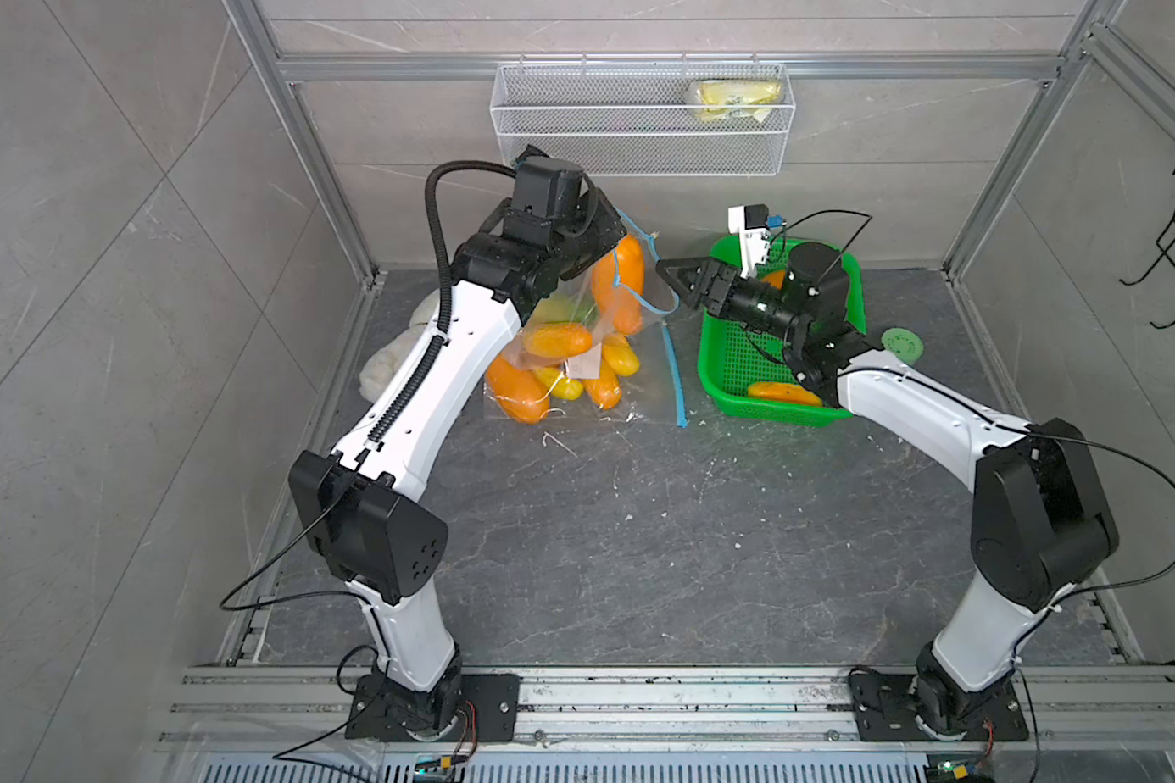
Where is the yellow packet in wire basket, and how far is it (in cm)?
(708, 91), 87.1 cm
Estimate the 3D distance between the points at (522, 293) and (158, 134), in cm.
52.3
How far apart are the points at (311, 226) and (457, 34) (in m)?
0.42
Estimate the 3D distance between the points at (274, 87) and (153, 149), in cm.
27.1
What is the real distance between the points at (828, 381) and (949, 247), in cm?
75.8
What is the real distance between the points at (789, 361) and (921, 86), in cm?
57.2
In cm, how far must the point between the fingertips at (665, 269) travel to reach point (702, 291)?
9.7
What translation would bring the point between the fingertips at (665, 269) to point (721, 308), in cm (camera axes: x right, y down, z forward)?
6.1, 5.3, -7.2
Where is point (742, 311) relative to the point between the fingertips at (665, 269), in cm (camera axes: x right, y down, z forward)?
8.8, 5.6, -6.2
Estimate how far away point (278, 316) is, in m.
0.95
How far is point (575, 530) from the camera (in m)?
0.90
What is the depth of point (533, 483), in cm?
94.3
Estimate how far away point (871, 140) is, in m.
1.04
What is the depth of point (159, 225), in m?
0.73
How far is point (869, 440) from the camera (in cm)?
99.6
